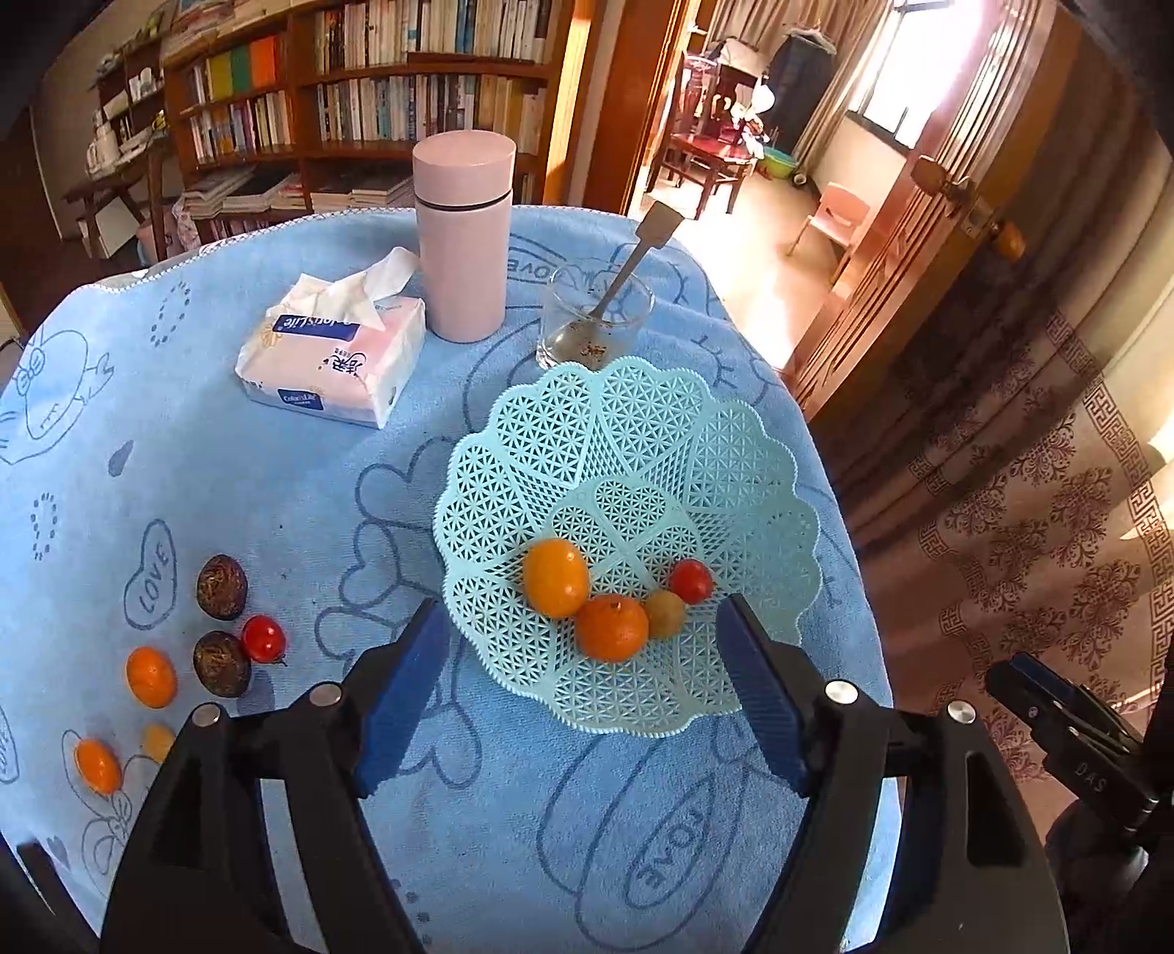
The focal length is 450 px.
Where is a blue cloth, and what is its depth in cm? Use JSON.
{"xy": [519, 829], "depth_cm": 19.4}
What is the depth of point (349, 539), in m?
0.251
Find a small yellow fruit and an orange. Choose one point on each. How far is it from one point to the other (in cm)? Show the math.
Small yellow fruit: at (662, 604), depth ~ 24.5 cm
Orange: at (556, 581), depth ~ 23.2 cm
Difference in the image plane ~ 6.1 cm
Depth difference = 24.5 - 23.2 = 1.3 cm
Straight-line distance = sqrt(difference in the image plane**2 + depth difference**2) = sqrt(6.1**2 + 1.3**2) = 6.2 cm
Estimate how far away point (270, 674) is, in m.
0.205
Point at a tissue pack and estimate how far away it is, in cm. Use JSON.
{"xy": [299, 362], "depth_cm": 25.0}
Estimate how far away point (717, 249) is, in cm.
199.7
